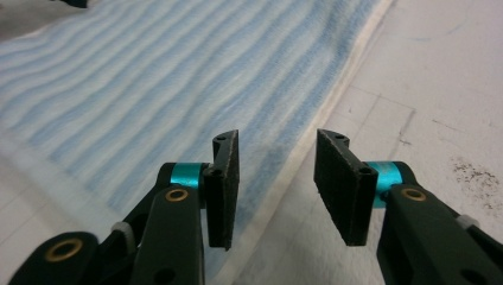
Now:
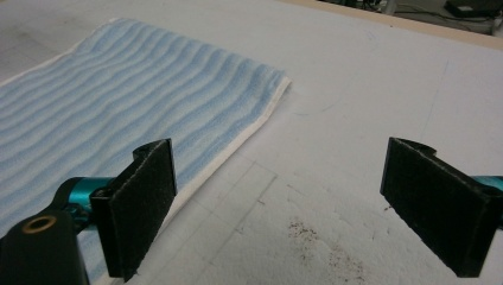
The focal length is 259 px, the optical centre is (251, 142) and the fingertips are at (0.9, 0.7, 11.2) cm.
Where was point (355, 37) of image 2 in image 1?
out of view
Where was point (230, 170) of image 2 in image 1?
[351, 106]
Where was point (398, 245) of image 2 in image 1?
out of view
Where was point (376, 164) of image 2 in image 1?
out of view
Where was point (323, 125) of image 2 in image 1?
[454, 48]
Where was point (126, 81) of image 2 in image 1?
[190, 12]
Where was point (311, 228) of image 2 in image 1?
[485, 171]
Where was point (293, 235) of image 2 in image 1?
[463, 180]
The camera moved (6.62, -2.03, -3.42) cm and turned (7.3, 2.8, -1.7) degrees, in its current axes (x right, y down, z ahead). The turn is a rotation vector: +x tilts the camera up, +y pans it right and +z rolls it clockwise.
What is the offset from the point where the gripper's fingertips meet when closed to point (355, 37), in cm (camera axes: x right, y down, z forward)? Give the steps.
In image 1: out of view, so can't triangulate
Depth by eye: about 30.0 cm
Right of the camera: about 12.2 cm
Down from the camera: about -12.2 cm
Offset = (right, down, depth) - fingertips = (12.2, -12.2, 30.0) - (0.9, 0.7, 11.2) = (11.3, -12.9, 18.8) cm
Between the fingers? no
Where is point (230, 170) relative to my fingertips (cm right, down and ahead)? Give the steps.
In image 1: (351, 106)
Lens distortion: small
Without the rotation = (351, 106) rotated by (-7.3, -2.8, 1.7) degrees = (336, 142)
Parallax in x = 336 - 230 = 106 px
Pixels from centre = 336 - 251 = 85 px
Depth = (focal length * move right - pixels from centre * move ahead) / parallax = (259 * 6.62 - 85 * (-3.42)) / 106 = (1714.58 - (-290.7)) / 106 = 2005.28 / 106 = 18.9 cm
Right of the camera = (x - centre x) * depth / focal length = (230 - 251) * 18.9 / 259 = -1.5 cm
Down from the camera = (y - centre y) * depth / focal length = (170 - 142) * 18.9 / 259 = 2.0 cm
Offset = (right, down, depth) - fingertips = (-1.5, 2.0, 18.9) - (0.9, 0.7, 11.2) = (-2.4, 1.3, 7.7) cm
Between the fingers? no
